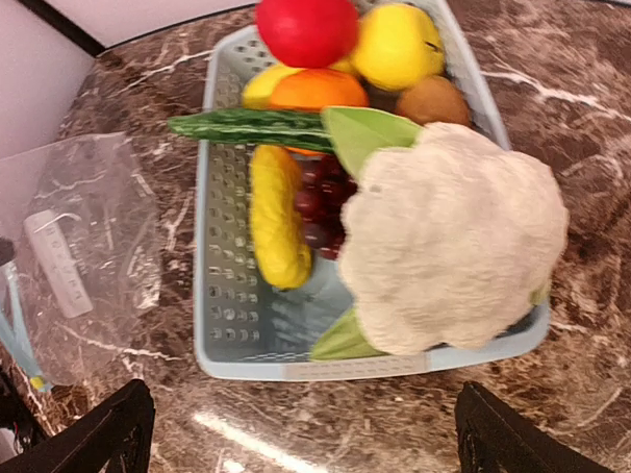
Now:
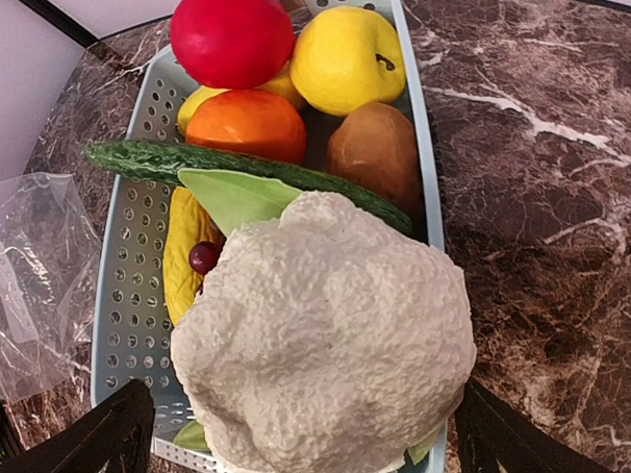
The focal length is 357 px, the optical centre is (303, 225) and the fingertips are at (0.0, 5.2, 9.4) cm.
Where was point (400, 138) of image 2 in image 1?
[458, 98]
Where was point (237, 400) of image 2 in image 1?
[437, 253]
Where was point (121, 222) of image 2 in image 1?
[211, 184]
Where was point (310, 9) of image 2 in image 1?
[363, 6]
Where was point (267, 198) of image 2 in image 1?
[384, 137]
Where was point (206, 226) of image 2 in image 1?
[294, 181]
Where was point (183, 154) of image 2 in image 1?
[283, 116]
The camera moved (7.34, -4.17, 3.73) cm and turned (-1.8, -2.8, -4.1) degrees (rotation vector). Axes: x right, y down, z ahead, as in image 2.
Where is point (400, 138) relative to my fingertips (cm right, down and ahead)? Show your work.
Match in image 1: (458, 98)
Lens distortion: too large to triangulate
Estimated depth ≈ 17.6 cm
Right of the camera ≈ 5.0 cm
Down from the camera ≈ -4.5 cm
Offset = (right, down, depth) - fingertips = (5.0, -4.5, 17.6) - (0.0, 5.2, 9.4) = (5.0, -9.7, 8.2) cm
Between the fingers? no
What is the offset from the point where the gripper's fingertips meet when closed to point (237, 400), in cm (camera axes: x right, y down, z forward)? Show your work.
Match in image 1: (437, 253)
Lens distortion: large, but it mostly cancels out here
Corrected for the turn = (437, 253) rotated by (1.8, 2.8, 4.1) degrees = (455, 252)
Disparity in x = 455 - 237 = 218 px
Pixels from centre = 455 - 303 = 152 px
Depth = (focal length · move right - pixels from centre · move ahead) / disparity = (357 · 7.34 - 152 · 3.73) / 218 = (2620.38 - 566.96) / 218 = 2053.42 / 218 = 9.4 cm
Right of the camera ≈ -1.9 cm
Down from the camera ≈ 5.1 cm
Offset = (right, down, depth) - fingertips = (-1.9, 5.1, 9.4) - (0.0, 5.2, 9.4) = (-1.9, -0.1, 0.0) cm
Between the fingers? yes
